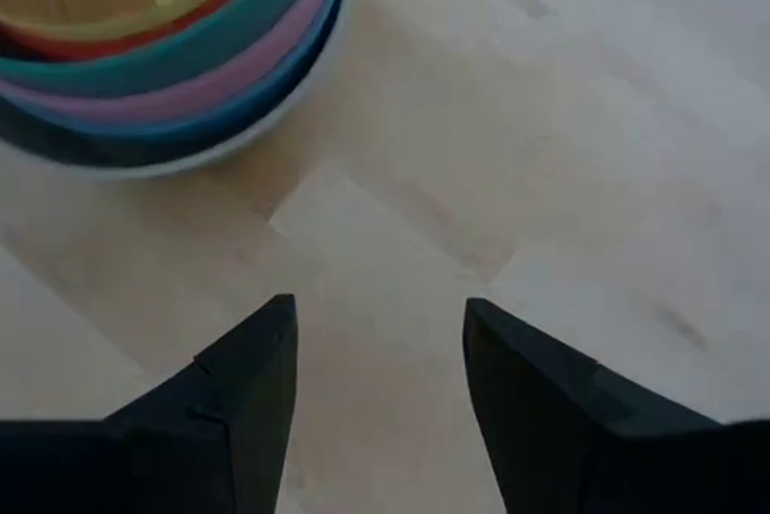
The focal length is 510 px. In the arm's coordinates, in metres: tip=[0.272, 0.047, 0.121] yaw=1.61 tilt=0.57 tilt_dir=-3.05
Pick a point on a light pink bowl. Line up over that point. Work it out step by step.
Light pink bowl: at (195, 95)
Where the gripper would land: (360, 330)
Error right in the image ≈ -0.057 m
Error up in the image ≈ 0.075 m
Image right, in the arm's axes = (cos(yaw), sin(yaw)) = (cos(1.61), sin(1.61)) = (-0.039, 0.999)
Image up, in the arm's axes = (-sin(yaw), cos(yaw)) = (-0.999, -0.039)
Move = error right * image right + error up * image up = -0.057 * (-0.039, 0.999) + 0.075 * (-0.999, -0.039) = (-0.073, -0.060) m
Target = tip + move = (0.272, 0.047) + (-0.073, -0.060) = (0.199, -0.013) m
Length of the move = sqrt((-0.073)^2 + (-0.060)^2) = 0.094 m
Lined up already (within 0.02 m)? 0.094 >= 0.02, so no
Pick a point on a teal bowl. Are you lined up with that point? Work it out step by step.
Teal bowl: at (128, 73)
Where the gripper would land: (360, 330)
Error right in the image ≈ -0.072 m
Error up in the image ≈ 0.074 m
Image right, in the arm's axes = (cos(yaw), sin(yaw)) = (cos(1.61), sin(1.61)) = (-0.039, 0.999)
Image up, in the arm's axes = (-sin(yaw), cos(yaw)) = (-0.999, -0.039)
Move = error right * image right + error up * image up = -0.072 * (-0.039, 0.999) + 0.074 * (-0.999, -0.039) = (-0.071, -0.075) m
Target = tip + move = (0.272, 0.047) + (-0.071, -0.075) = (0.201, -0.028) m
Length of the move = sqrt((-0.071)^2 + (-0.075)^2) = 0.103 m
Lined up (within 0.02 m)? 0.103 >= 0.02, so no
